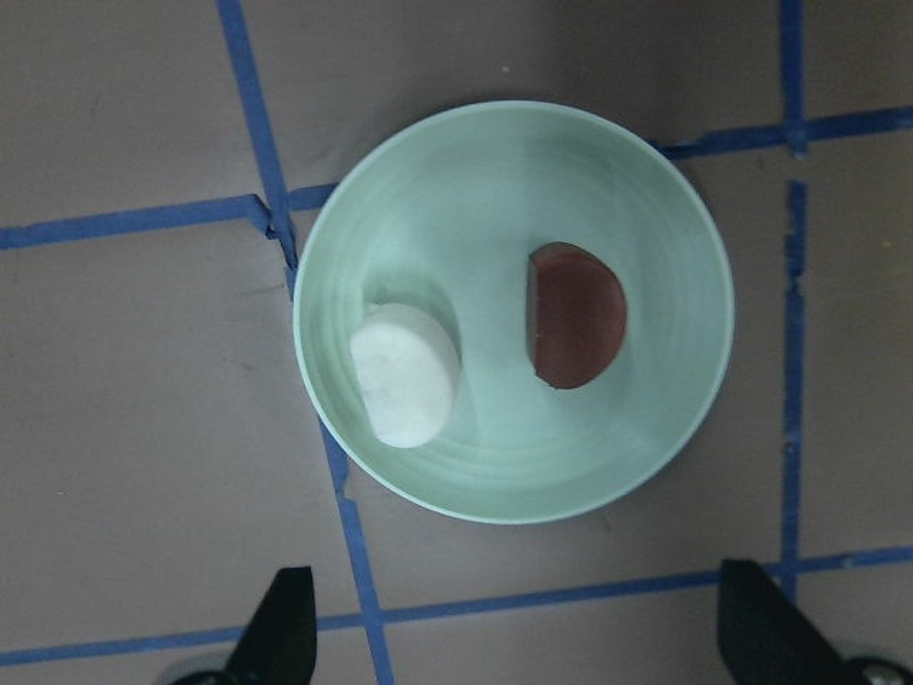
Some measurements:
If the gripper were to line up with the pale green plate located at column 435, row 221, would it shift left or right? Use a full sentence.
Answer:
Relative to my fingers, the pale green plate located at column 435, row 221 is on my left.
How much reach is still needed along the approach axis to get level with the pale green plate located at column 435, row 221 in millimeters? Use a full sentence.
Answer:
Counting only the direction the gripper points, the pale green plate located at column 435, row 221 is ahead of the jaw tips by 154mm.
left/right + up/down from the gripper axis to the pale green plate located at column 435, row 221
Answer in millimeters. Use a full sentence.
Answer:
The sideways and vertical offset from the gripper's axis to the pale green plate located at column 435, row 221 is 25mm left and 97mm up.
